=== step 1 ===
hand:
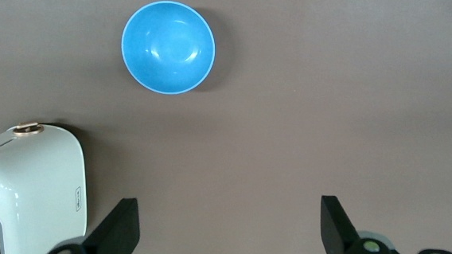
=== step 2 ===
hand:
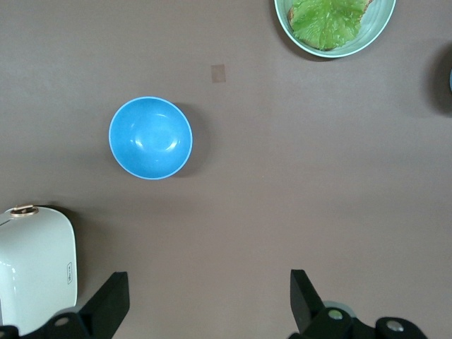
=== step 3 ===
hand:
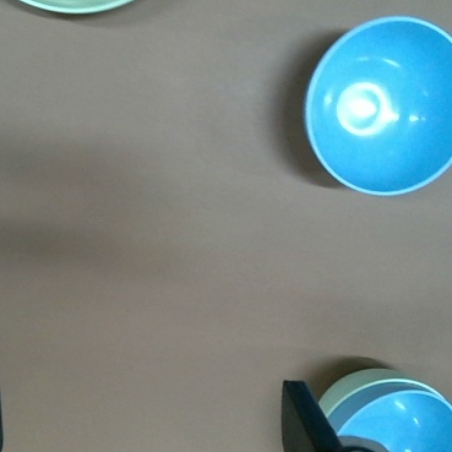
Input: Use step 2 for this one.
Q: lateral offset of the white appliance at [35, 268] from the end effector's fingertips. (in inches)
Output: Left 11 in
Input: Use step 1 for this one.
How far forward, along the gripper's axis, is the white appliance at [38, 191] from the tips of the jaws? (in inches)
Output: 10 in
